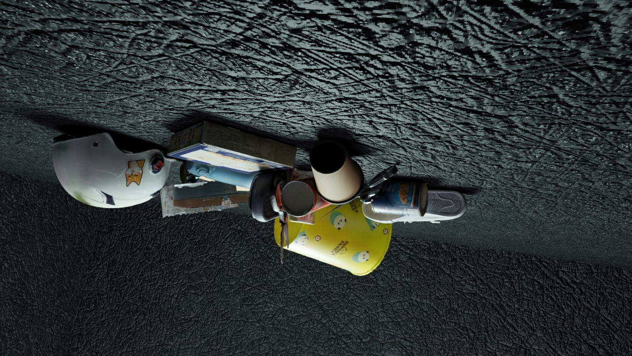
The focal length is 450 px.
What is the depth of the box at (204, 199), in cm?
113.3
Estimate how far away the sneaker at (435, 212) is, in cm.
107.1
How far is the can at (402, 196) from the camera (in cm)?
100.0
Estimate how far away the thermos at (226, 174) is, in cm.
101.9
